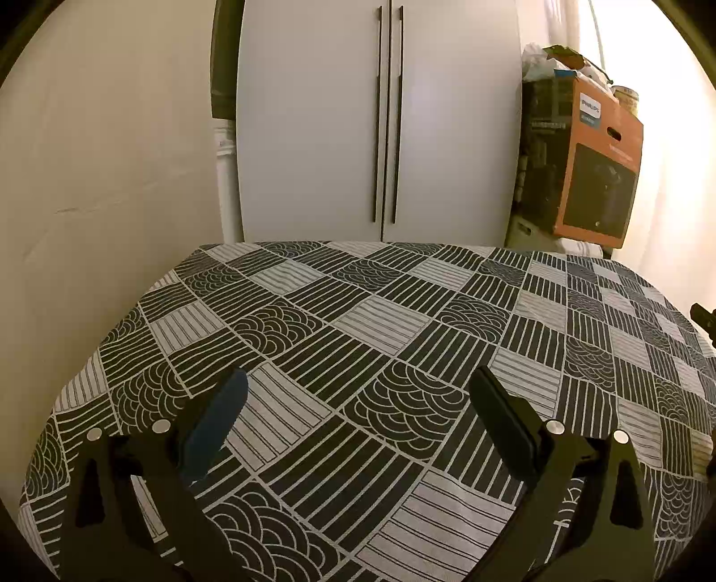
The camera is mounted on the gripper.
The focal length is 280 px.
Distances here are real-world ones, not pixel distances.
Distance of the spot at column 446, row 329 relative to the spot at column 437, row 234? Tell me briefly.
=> Somewhere around 75cm.
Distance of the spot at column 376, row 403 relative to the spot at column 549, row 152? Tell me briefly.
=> Somewhere around 91cm.
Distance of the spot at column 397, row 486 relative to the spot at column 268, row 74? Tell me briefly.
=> Somewhere around 101cm.
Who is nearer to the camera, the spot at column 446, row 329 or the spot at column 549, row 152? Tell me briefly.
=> Looks like the spot at column 446, row 329.
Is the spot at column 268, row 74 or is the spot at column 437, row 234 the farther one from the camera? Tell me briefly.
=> It's the spot at column 437, row 234.
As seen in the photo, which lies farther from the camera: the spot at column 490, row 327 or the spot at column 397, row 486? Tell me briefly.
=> The spot at column 490, row 327 is further away.
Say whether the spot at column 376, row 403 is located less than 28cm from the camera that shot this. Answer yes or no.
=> Yes.
